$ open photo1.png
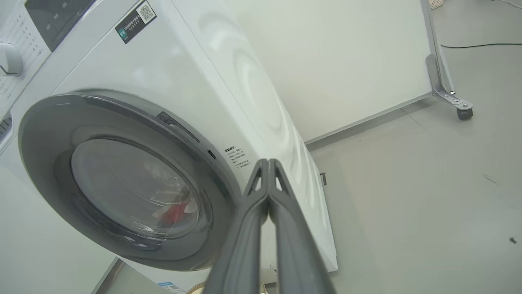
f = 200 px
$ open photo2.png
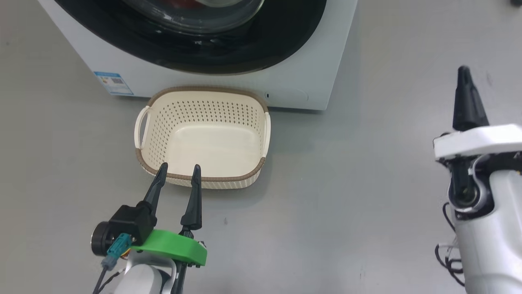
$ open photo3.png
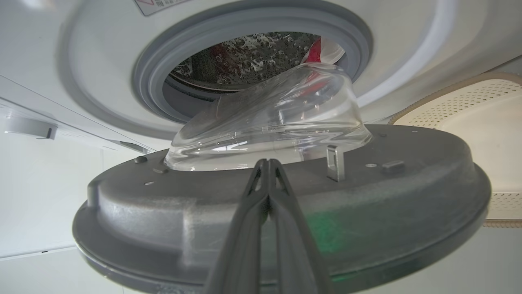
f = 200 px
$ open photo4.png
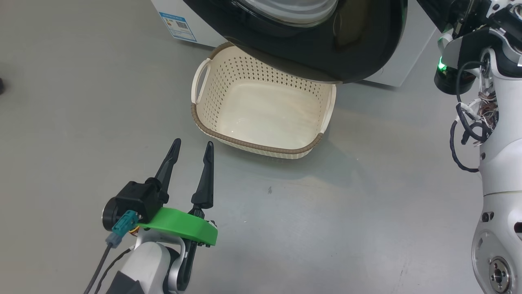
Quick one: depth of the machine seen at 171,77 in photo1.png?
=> 11.2 inches
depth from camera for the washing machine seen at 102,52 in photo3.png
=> 7.5 inches
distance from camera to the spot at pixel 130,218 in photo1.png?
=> 20.4 inches
